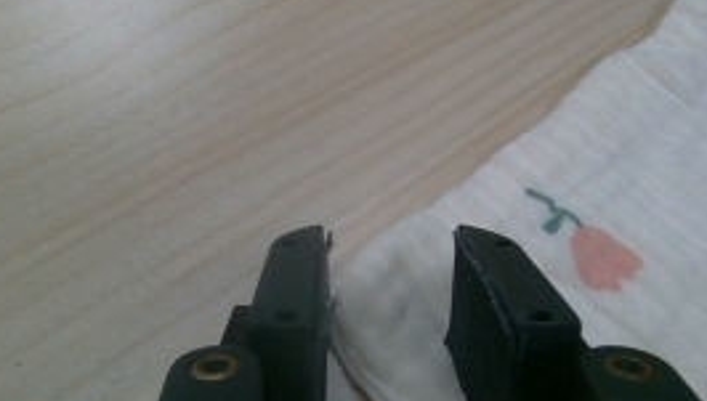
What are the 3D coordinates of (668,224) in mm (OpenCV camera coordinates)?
(74, 6, 138)

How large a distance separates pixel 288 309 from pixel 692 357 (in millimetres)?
93

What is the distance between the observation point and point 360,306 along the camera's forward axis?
103mm

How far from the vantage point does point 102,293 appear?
109 mm

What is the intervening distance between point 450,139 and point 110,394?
0.309ft

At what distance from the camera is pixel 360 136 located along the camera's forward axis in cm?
14.0

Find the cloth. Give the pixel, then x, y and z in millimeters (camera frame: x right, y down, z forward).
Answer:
(703, 187), at (87, -3, 147)

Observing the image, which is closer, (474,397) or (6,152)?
(474,397)

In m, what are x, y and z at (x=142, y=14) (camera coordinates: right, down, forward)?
(-0.056, -0.049, 0.153)

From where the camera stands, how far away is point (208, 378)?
0.065 meters

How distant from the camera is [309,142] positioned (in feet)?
0.449

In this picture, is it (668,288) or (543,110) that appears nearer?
(668,288)

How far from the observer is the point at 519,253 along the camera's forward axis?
8.8 cm

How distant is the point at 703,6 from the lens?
18.9 centimetres

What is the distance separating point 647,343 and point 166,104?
0.391 feet

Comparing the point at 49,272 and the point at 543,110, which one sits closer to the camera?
the point at 49,272

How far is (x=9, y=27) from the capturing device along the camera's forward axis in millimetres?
144

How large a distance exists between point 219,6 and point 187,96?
34 mm
